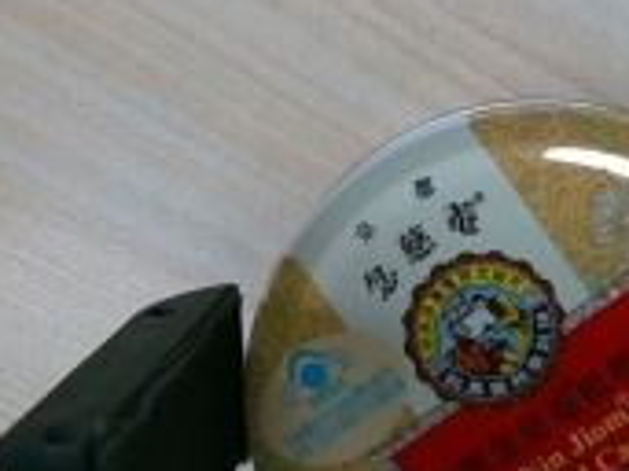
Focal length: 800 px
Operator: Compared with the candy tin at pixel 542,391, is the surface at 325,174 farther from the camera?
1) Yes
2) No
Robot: 1
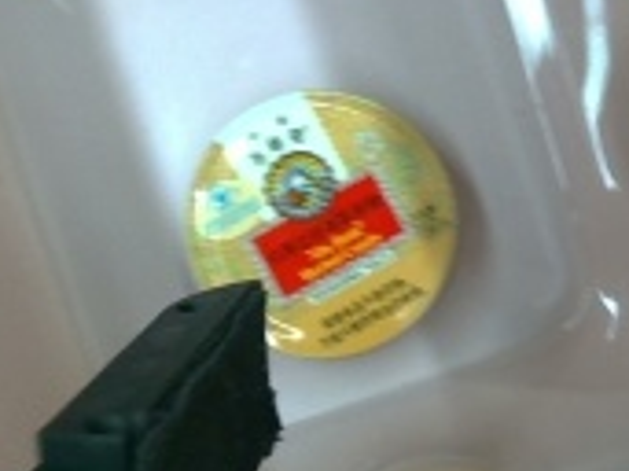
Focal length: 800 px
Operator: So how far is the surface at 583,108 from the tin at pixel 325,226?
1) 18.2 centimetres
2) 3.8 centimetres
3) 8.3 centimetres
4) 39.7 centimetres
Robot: 3
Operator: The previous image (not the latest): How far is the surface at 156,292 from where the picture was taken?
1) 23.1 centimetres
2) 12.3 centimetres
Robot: 2
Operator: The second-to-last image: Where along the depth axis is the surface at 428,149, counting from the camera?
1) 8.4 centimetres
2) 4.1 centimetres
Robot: 1
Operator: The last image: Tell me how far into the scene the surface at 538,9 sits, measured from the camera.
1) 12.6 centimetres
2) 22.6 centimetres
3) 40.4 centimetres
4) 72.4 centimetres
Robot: 2
